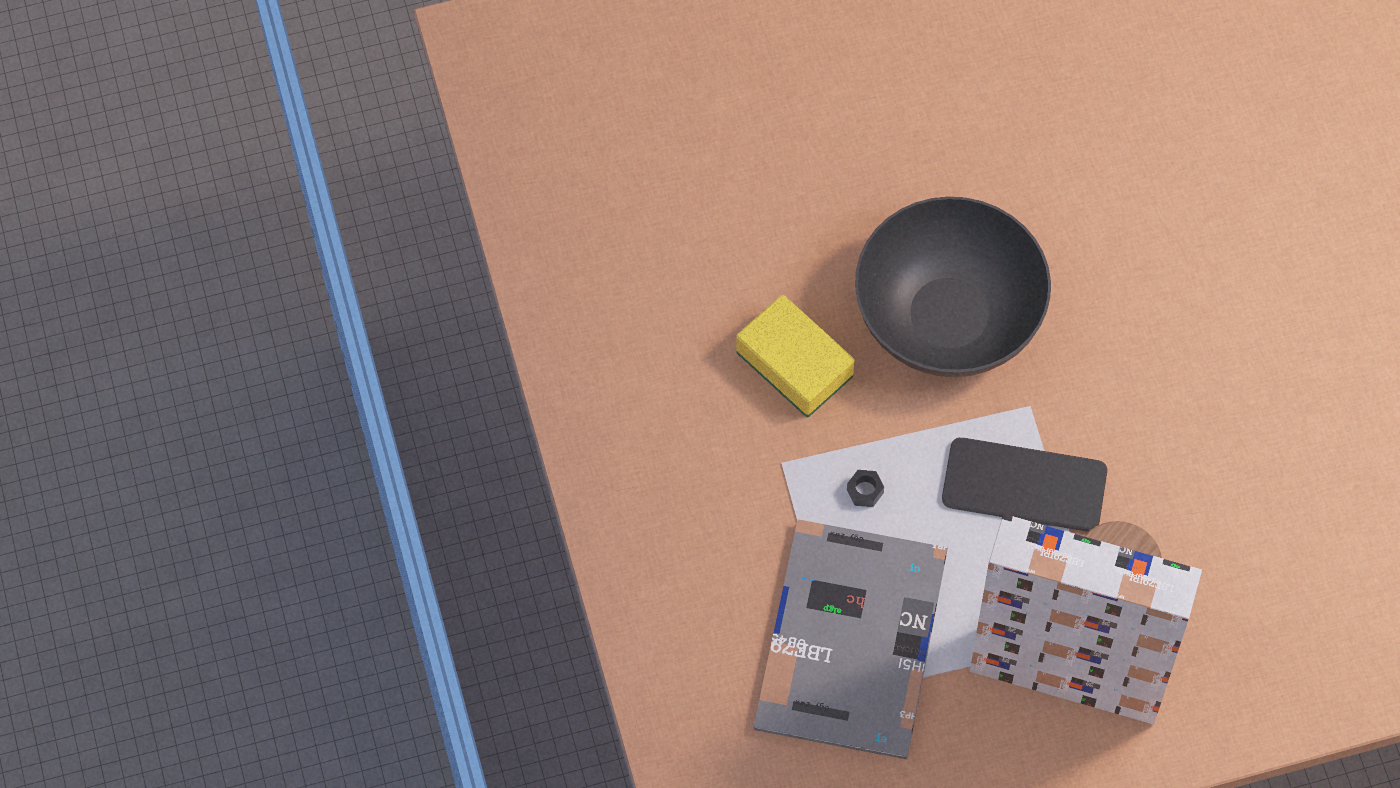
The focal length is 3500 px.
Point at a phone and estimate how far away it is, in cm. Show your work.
Position in the image: (1024, 484)
Edge pixels: (946, 471), (1102, 497)
Size in the image = √((1102 - 946)² + (497 - 471)²) = 158 px
Physical size ≈ 15.7 cm
Depth = focal length × physical size / size in the image = 3500 × 15.7 / 158 = 347.8 cm
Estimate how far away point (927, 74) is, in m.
3.67
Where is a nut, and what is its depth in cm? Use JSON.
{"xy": [870, 479], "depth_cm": 346.8}
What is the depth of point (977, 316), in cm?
354.9
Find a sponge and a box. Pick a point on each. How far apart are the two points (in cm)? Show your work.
Sponge: pixel (795, 355), depth ≈ 349.4 cm
Box: pixel (1082, 618), depth ≈ 318.2 cm
Offset in the image plane ≈ 35.0 cm
Depth offset = 349.4 - 318.2 = 31.2 cm
Distance = √(offset in the image plane² + depth offset²) = √(35.0² + 31.2²) = 46.9 cm
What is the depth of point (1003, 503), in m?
3.46
